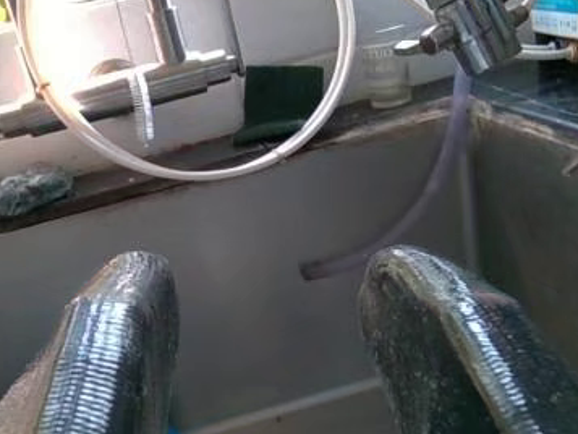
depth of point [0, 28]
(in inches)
approximately 18.4 in

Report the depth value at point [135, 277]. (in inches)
approximately 3.2 in

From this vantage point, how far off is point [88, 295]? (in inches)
approximately 2.9 in

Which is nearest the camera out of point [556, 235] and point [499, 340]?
point [499, 340]

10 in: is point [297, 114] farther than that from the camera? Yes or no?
yes

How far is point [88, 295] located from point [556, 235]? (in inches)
approximately 15.6 in

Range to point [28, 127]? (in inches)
approximately 17.7 in

